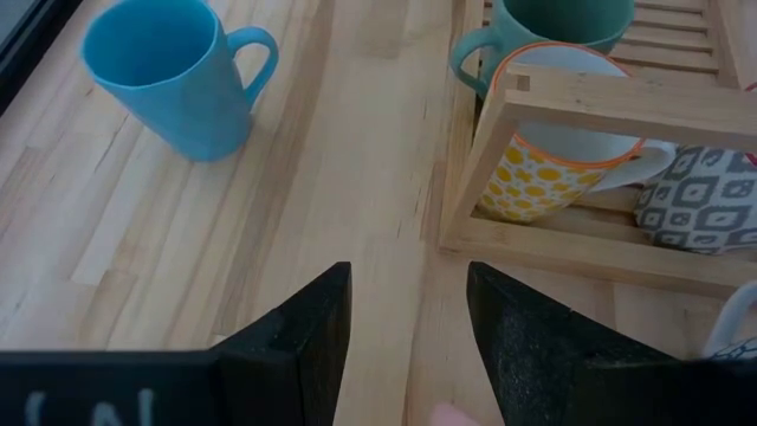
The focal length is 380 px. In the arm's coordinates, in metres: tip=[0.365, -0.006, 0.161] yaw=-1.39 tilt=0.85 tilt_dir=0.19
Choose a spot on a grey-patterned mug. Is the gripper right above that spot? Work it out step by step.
Grey-patterned mug: pixel (694, 212)
Where the gripper would land: (398, 364)
Gap right in the picture ~ 0.180 m
Gap up in the picture ~ 0.078 m
Picture right, in the arm's axes = (cos(yaw), sin(yaw)) = (cos(-1.39), sin(-1.39)) = (0.180, -0.984)
Picture up, in the arm's axes = (-sin(yaw), cos(yaw)) = (0.984, 0.180)
Move = gap right * picture right + gap up * picture up = 0.180 * (0.180, -0.984) + 0.078 * (0.984, 0.180) = (0.109, -0.163) m
Target = tip + move = (0.365, -0.006) + (0.109, -0.163) = (0.474, -0.169) m
Length of the move = sqrt(0.109**2 + (-0.163)**2) = 0.196 m
Lined up (within 0.02 m)? 0.196 >= 0.02, so no
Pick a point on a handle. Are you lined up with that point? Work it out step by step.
Handle: pixel (248, 36)
Where the gripper would land: (398, 364)
Gap right in the picture ~ -0.103 m
Gap up in the picture ~ 0.200 m
Picture right, in the arm's axes = (cos(yaw), sin(yaw)) = (cos(-1.39), sin(-1.39)) = (0.180, -0.984)
Picture up, in the arm's axes = (-sin(yaw), cos(yaw)) = (0.984, 0.180)
Move = gap right * picture right + gap up * picture up = -0.103 * (0.180, -0.984) + 0.200 * (0.984, 0.180) = (0.178, 0.137) m
Target = tip + move = (0.365, -0.006) + (0.178, 0.137) = (0.543, 0.131) m
Length of the move = sqrt(0.178**2 + 0.137**2) = 0.225 m
Lined up (within 0.02 m)? 0.225 >= 0.02, so no
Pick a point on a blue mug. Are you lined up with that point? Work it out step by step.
Blue mug: pixel (159, 51)
Where the gripper would land: (398, 364)
Gap right in the picture ~ -0.181 m
Gap up in the picture ~ 0.212 m
Picture right, in the arm's axes = (cos(yaw), sin(yaw)) = (cos(-1.39), sin(-1.39)) = (0.180, -0.984)
Picture up, in the arm's axes = (-sin(yaw), cos(yaw)) = (0.984, 0.180)
Move = gap right * picture right + gap up * picture up = -0.181 * (0.180, -0.984) + 0.212 * (0.984, 0.180) = (0.176, 0.216) m
Target = tip + move = (0.365, -0.006) + (0.176, 0.216) = (0.541, 0.210) m
Length of the move = sqrt(0.176**2 + 0.216**2) = 0.279 m
Lined up (within 0.02 m)? 0.279 >= 0.02, so no
